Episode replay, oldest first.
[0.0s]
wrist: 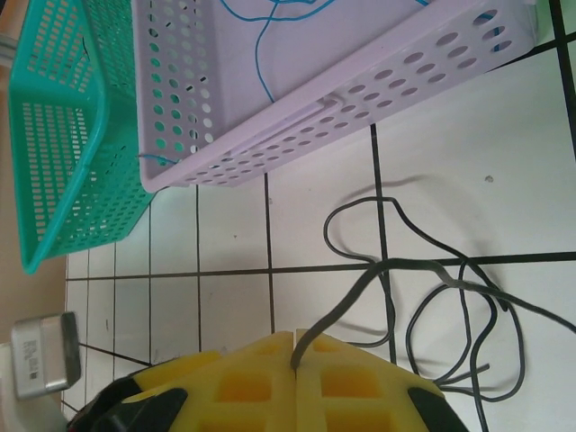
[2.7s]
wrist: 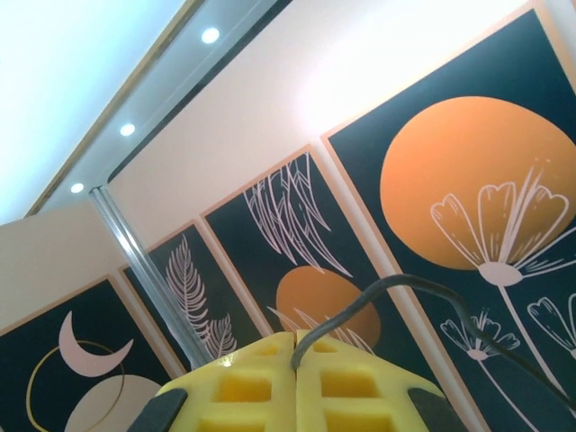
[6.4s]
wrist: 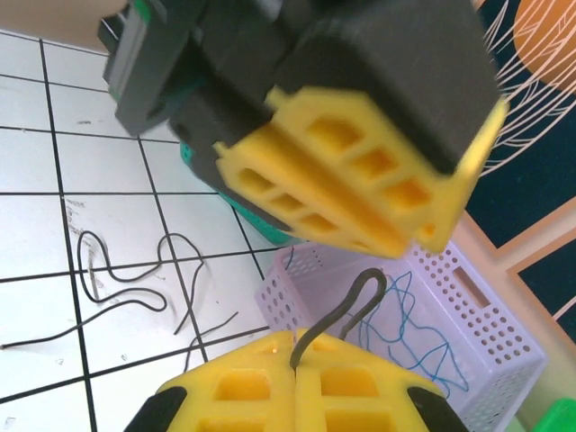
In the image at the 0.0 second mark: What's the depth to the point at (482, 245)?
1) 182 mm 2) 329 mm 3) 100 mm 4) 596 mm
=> 1)
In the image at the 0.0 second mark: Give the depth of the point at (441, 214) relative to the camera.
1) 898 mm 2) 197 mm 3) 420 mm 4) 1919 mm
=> 2)
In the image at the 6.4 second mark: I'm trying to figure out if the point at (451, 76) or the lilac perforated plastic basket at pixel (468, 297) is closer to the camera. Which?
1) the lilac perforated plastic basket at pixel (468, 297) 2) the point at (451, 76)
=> 2)
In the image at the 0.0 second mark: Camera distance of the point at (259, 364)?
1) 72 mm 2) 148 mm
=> 1)
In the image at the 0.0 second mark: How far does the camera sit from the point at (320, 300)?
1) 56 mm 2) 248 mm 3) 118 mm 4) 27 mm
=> 2)
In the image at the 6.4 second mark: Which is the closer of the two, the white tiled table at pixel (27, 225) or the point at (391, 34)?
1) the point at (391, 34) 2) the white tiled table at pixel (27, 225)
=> 1)
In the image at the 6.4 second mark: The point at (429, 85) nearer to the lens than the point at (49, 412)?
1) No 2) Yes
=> 2)
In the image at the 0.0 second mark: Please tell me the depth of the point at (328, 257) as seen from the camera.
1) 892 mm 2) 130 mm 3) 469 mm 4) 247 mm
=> 4)
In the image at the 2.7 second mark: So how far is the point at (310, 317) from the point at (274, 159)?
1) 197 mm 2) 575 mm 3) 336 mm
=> 3)
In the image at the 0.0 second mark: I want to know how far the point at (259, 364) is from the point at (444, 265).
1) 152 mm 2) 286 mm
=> 1)
